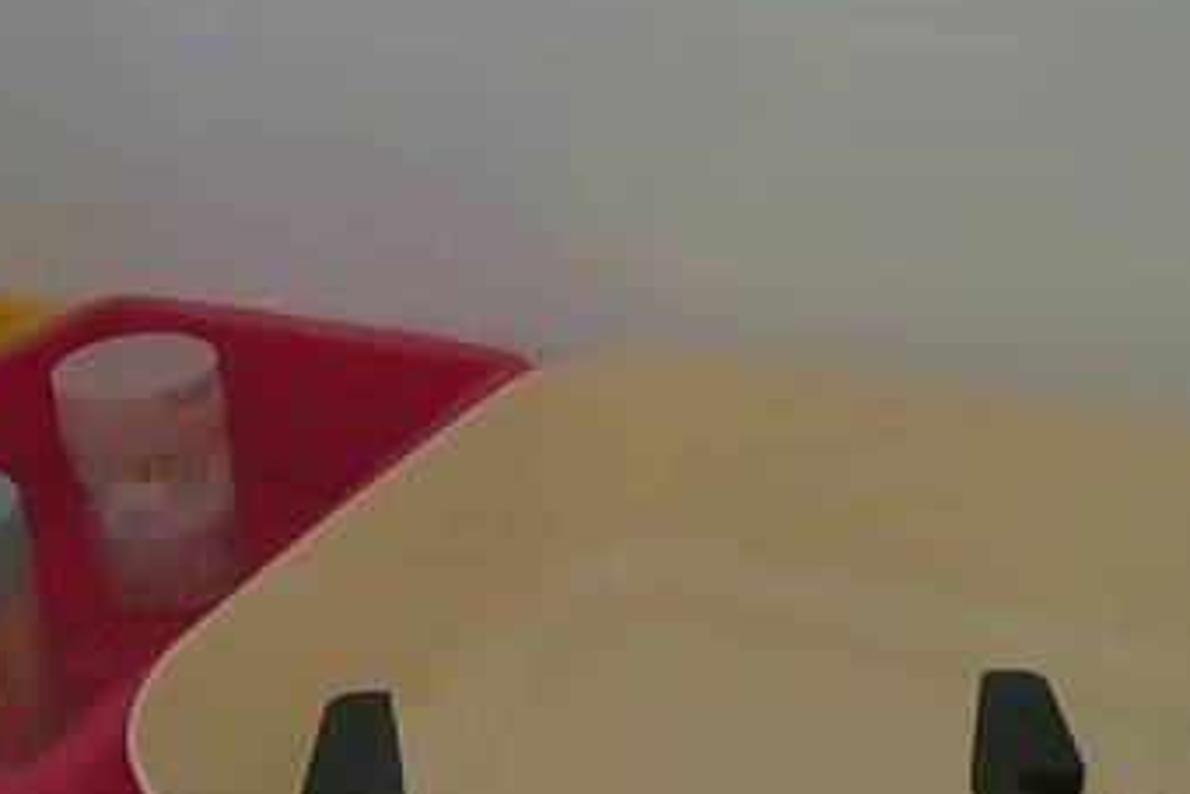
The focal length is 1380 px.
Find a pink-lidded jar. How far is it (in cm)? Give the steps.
Location: (141, 400)
Edge pixels: (86, 488), (230, 459)
Apparent span = sqrt((230 - 86)**2 + (488 - 459)**2) = 147 px
Actual span ~ 4.4 cm
Depth = focal length * actual span / apparent span = 1380 * 4.4 / 147 = 41.3 cm
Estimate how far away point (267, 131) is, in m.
0.486
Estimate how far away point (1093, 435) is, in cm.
41.4
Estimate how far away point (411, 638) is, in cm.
38.5
